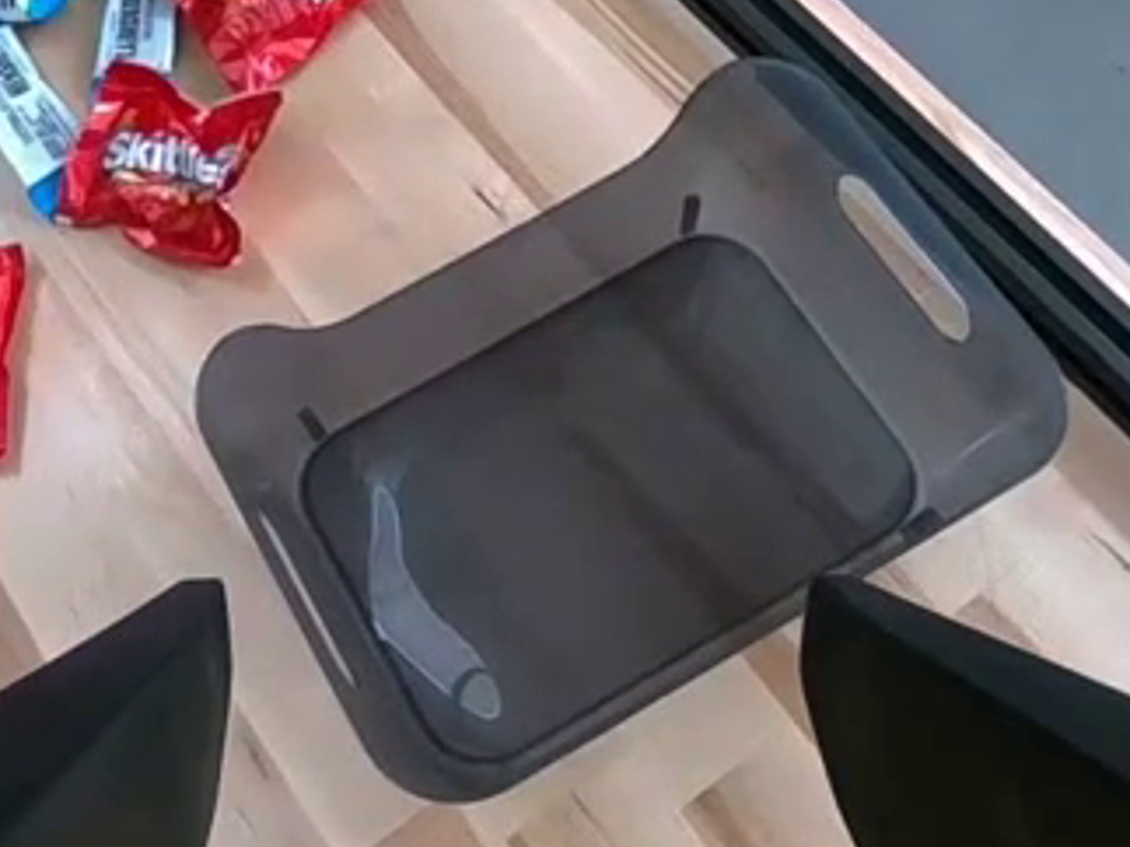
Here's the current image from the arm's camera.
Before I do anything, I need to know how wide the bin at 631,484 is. About 144 mm.
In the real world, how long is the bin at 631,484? About 205 mm.
